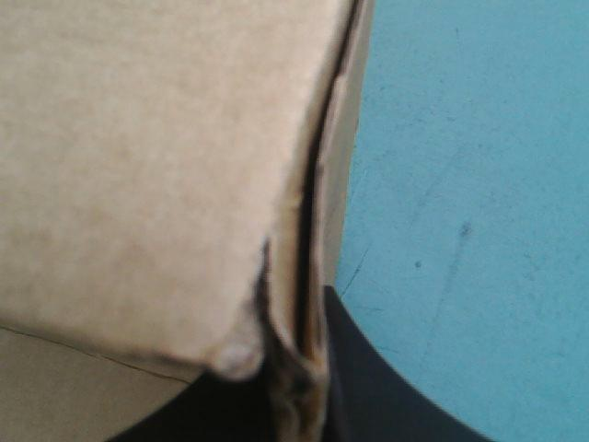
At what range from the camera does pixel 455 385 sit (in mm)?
261

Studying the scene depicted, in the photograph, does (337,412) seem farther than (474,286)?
No

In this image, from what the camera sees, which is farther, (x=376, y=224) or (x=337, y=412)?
(x=376, y=224)

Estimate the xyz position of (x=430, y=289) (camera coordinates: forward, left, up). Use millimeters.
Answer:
(276, -83, -54)

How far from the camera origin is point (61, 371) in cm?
25.4

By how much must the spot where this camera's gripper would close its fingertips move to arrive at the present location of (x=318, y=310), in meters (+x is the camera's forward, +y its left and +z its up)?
(-0.020, -0.004, 0.007)

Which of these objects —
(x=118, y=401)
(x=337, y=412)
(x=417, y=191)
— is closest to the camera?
(x=337, y=412)

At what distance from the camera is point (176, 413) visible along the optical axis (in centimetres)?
6.6

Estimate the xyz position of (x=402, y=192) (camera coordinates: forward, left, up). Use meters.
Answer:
(0.293, -0.070, 0.004)

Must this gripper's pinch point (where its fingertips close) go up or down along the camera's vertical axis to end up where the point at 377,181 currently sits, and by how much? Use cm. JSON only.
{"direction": "up", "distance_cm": 4.4}

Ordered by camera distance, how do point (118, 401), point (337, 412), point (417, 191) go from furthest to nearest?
point (417, 191) > point (118, 401) > point (337, 412)

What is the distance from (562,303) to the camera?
27.1cm

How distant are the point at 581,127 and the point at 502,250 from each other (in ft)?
0.33

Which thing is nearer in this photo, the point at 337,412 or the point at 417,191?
the point at 337,412

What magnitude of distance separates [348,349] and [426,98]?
0.26 m

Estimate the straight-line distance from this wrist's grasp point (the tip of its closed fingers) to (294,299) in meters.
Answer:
0.02

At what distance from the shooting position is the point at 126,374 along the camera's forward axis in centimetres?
25.4

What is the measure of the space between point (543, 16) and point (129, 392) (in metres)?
0.36

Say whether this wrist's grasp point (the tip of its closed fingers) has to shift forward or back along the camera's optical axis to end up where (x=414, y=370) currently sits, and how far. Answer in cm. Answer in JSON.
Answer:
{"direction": "forward", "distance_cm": 14.2}

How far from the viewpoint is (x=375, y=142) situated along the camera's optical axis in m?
0.30

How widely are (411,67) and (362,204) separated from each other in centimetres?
10.5

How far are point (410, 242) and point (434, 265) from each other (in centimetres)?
2.0

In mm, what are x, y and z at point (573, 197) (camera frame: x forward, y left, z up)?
(289, -176, 1)

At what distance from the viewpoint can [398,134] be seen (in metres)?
0.30

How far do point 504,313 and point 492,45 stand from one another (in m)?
0.18

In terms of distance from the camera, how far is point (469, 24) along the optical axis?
0.32 metres

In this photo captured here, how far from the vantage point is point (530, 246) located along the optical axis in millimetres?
281
